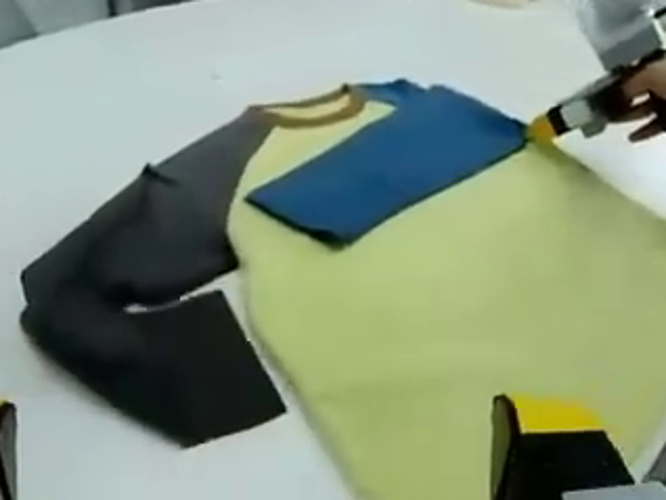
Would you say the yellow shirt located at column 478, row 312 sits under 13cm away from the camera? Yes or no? No.
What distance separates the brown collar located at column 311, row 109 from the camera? It's about 44cm away.
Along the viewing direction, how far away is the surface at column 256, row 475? 18cm, roughly.
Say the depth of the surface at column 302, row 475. Approximately 18cm.
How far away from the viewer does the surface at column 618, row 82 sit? The camera is 31cm from the surface at column 618, row 82.
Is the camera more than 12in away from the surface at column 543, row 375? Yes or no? No.
